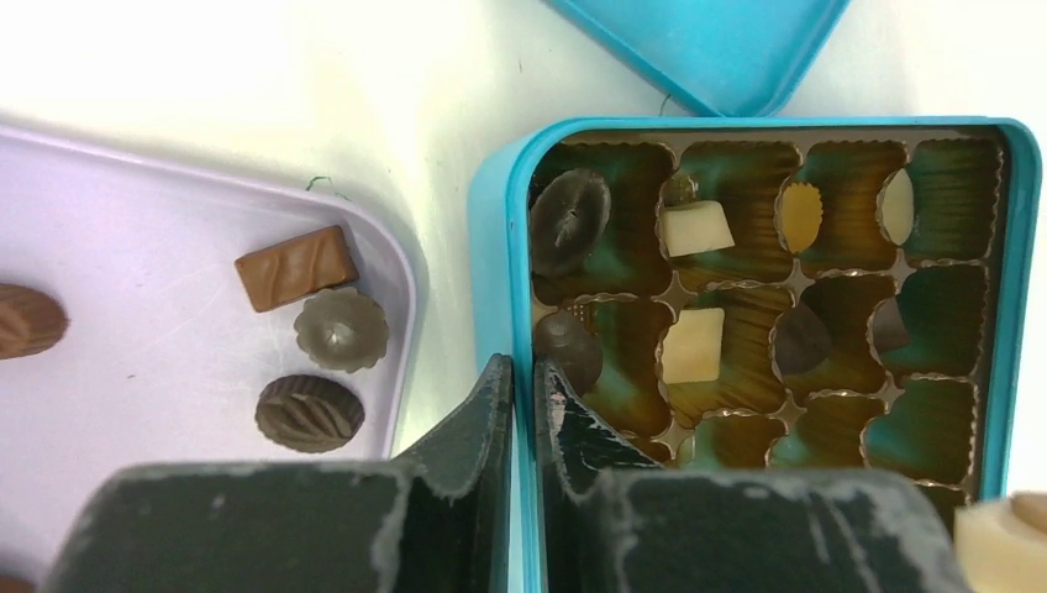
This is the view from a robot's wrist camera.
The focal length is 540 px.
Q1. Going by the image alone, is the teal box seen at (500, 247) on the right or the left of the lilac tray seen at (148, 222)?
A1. right

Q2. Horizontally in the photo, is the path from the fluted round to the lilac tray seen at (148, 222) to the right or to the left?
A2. left

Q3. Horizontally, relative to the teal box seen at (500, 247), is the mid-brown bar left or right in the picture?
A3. left

